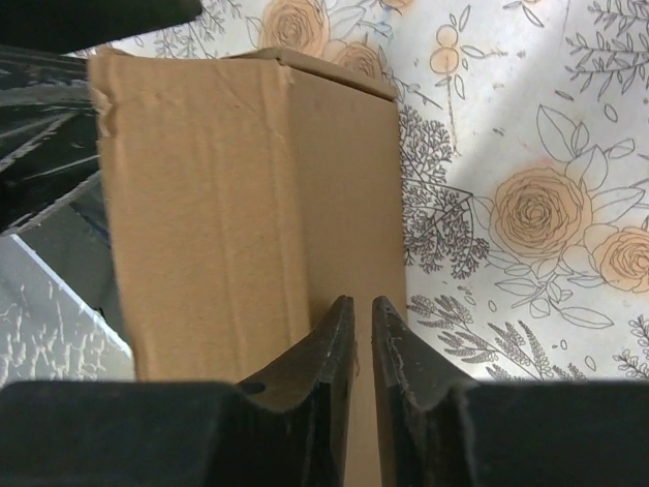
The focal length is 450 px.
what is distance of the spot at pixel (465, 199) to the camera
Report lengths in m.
~0.197 m
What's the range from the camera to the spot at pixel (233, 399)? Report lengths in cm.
~3.9 cm
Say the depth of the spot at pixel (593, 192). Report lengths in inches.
~6.8 in
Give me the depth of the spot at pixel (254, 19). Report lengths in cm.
~23.4 cm
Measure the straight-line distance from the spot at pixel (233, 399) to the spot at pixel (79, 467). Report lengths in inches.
~0.5 in
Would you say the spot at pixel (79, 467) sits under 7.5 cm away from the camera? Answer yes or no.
Yes
